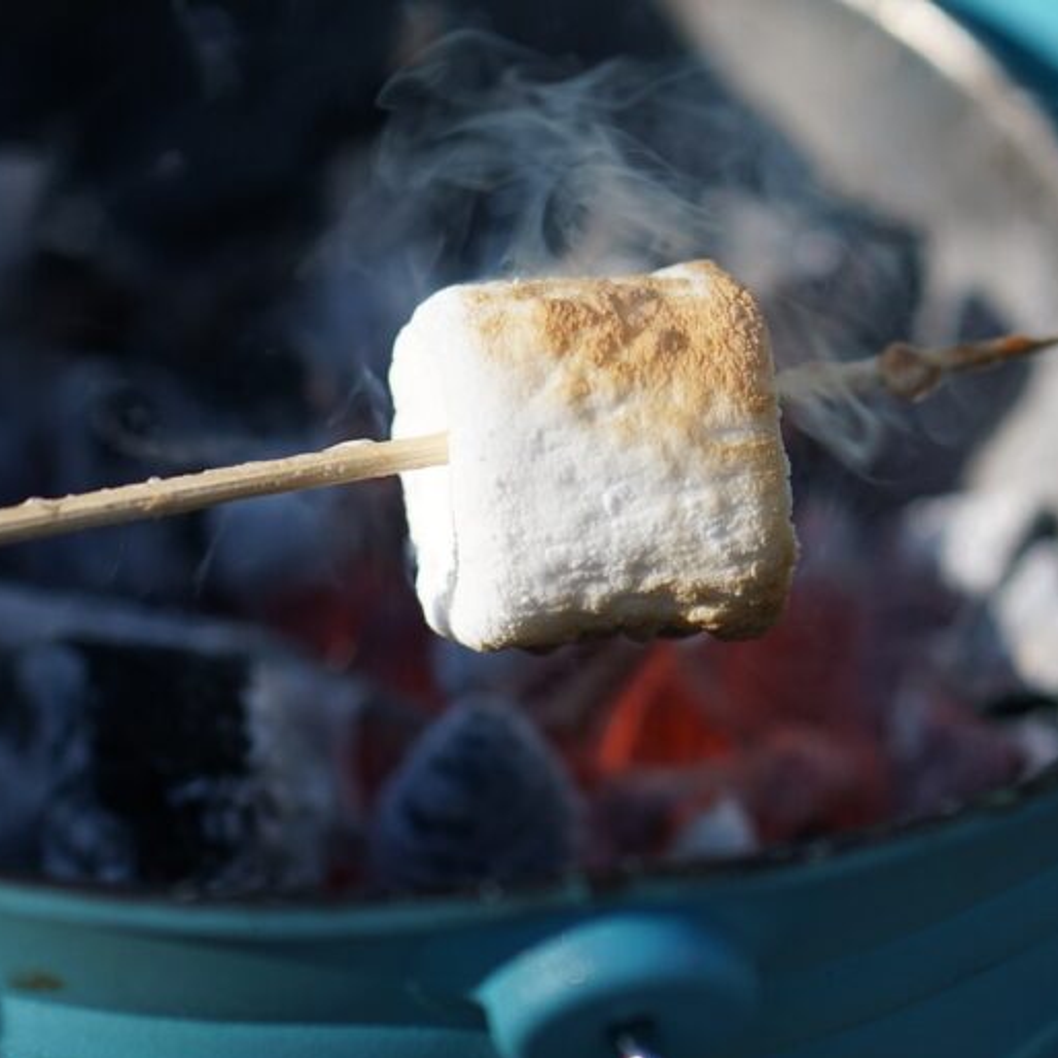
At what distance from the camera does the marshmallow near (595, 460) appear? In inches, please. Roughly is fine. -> Looking through the camera, the marshmallow near (595, 460) is about 9 inches away.
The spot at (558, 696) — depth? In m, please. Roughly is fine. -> Relative to the camera, the spot at (558, 696) sits at a depth of 0.32 meters.
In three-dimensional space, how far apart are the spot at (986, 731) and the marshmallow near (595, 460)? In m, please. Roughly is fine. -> The segment joining the spot at (986, 731) and the marshmallow near (595, 460) has a length of 0.11 meters.
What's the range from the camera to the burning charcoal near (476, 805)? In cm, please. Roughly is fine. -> The burning charcoal near (476, 805) lies at roughly 30 centimeters from the camera.
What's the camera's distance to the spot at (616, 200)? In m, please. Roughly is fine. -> The spot at (616, 200) has a depth from the camera of 0.30 meters.
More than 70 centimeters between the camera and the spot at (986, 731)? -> Nope
